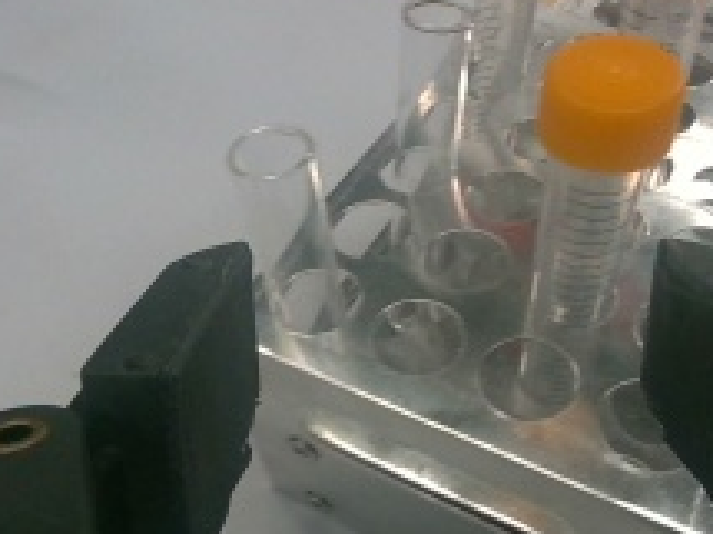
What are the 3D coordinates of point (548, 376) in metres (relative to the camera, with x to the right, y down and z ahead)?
(0.036, 0.021, 0.133)

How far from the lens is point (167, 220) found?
0.284 metres

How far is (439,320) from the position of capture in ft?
0.475

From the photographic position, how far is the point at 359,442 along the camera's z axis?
0.151 meters

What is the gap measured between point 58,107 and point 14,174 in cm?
4.8

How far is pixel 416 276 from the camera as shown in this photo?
0.154m

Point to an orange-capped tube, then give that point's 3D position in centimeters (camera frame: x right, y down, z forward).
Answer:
(601,177), at (3.8, -1.4, 10.9)

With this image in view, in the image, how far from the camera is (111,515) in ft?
0.237

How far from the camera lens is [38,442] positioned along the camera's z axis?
2.72 inches

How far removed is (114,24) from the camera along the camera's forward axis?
1.286 feet

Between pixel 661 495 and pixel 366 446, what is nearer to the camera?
pixel 661 495

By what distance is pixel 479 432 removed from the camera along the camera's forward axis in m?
0.127

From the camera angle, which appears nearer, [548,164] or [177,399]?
[177,399]

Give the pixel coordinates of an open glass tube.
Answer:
[280, 210]

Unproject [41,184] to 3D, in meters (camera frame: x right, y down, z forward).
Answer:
(-0.128, -0.033, 0.304)

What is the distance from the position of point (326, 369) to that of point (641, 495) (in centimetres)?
6.1

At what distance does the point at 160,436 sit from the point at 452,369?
2.98 inches

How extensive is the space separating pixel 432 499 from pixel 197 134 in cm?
21.7

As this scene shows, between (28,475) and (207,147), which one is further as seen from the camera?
(207,147)
